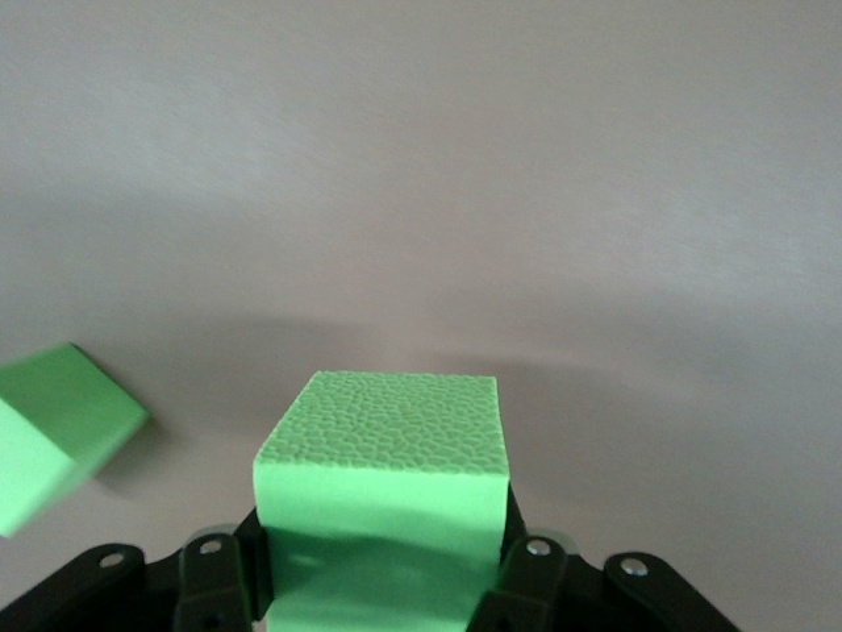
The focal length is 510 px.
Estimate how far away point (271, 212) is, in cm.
27.4
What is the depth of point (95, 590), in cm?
9.6
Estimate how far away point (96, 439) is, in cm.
25.0
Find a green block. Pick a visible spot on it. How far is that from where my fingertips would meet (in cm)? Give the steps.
Where the fingertips would meet: pixel (393, 514), depth: about 16.4 cm
Green block: pixel (382, 470), depth: about 10.9 cm
Ahead = object depth - fingertip depth = 10.9 - 16.4 = -5.5 cm
Right of the fingertips: about 0.1 cm
Down from the fingertips: about -3.0 cm
Distance = sqrt(ahead^2 + right^2 + down^2) = sqrt((-5.5)^2 + 0.1^2 + (-3.0)^2) = 6.3 cm
